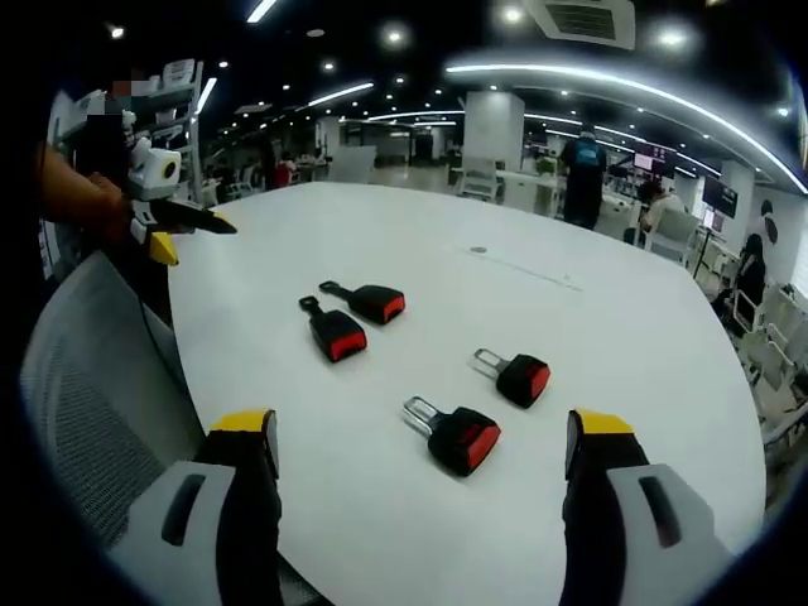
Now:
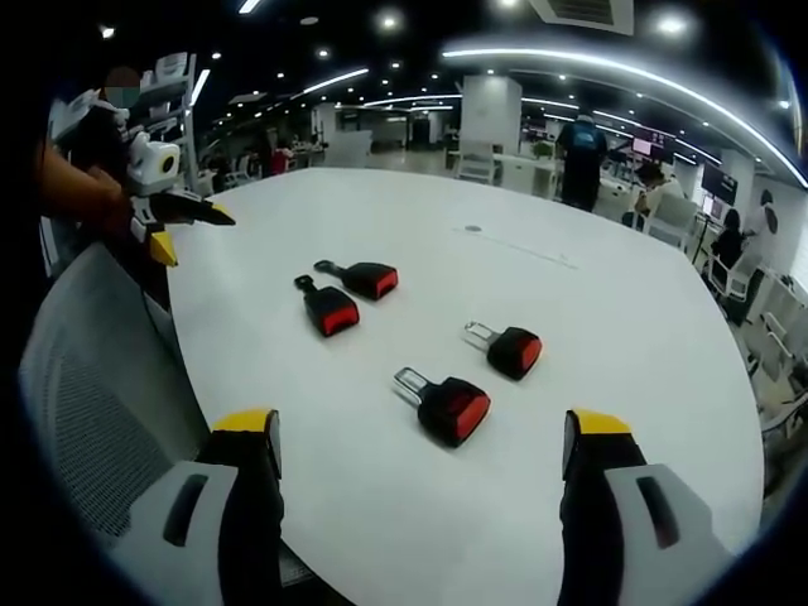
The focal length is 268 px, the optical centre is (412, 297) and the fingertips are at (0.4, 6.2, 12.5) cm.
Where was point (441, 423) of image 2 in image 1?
[452, 453]
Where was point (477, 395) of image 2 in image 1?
[488, 425]
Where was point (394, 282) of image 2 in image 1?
[401, 306]
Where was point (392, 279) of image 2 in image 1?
[399, 304]
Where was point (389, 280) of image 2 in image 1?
[396, 305]
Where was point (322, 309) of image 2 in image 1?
[329, 334]
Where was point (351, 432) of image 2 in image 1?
[360, 460]
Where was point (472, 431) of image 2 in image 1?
[482, 460]
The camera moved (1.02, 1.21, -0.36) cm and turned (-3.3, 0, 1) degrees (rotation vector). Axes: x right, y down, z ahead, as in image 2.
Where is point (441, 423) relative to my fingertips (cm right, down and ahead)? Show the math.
In image 1: (452, 453)
Lens distortion: too large to triangulate
Depth ≈ 19.1 cm
Right of the camera ≈ 2.3 cm
Down from the camera ≈ 9.8 cm
Offset = (right, down, depth) − fingertips = (2.3, 9.8, 19.1) − (0.4, 6.2, 12.5) = (1.9, 3.6, 6.6) cm
Between the fingers? no
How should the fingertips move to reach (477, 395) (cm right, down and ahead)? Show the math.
In image 1: (488, 425)
Lens distortion: too large to triangulate
Depth ≈ 20.3 cm
Right of the camera ≈ 5.3 cm
Down from the camera ≈ 8.0 cm
Offset = (right, down, depth) − fingertips = (5.3, 8.0, 20.3) − (0.4, 6.2, 12.5) = (4.9, 1.8, 7.8) cm
Between the fingers? no
